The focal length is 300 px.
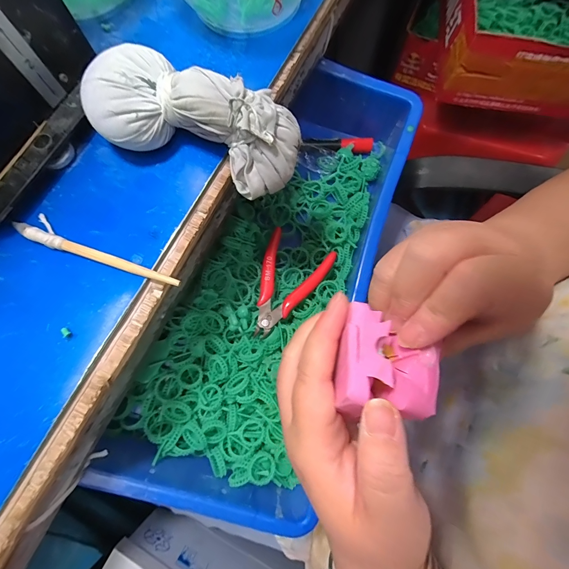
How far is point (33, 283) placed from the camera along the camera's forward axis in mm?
189

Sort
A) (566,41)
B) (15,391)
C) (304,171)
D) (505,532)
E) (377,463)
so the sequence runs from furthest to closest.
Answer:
(566,41), (304,171), (15,391), (505,532), (377,463)

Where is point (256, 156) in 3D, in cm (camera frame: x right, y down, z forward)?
(-1.8, -8.3, 19.2)

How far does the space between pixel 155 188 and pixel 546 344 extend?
10.29 inches

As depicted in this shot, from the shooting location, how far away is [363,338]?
129 mm

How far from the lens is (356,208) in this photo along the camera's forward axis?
328 millimetres

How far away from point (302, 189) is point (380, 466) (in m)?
0.295

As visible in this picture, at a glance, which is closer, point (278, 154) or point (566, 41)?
point (278, 154)

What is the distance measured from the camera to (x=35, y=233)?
18.9 centimetres

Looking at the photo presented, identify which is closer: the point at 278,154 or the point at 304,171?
the point at 278,154

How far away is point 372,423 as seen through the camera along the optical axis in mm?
117

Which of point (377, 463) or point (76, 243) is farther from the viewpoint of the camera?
point (76, 243)

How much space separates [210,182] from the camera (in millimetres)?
207

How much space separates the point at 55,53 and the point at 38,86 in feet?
0.077

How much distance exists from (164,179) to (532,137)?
649 millimetres

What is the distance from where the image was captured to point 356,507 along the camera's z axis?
122 mm

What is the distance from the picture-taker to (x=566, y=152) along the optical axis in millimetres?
530

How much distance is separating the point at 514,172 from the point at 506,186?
21mm

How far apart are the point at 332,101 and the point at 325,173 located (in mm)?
78

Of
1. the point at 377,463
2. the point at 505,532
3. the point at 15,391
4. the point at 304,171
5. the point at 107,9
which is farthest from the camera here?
the point at 304,171

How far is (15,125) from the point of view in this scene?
0.603ft

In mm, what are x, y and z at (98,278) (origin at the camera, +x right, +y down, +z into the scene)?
(-118, -4, 188)

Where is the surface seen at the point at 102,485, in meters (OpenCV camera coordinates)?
(-0.134, 0.148, 0.218)
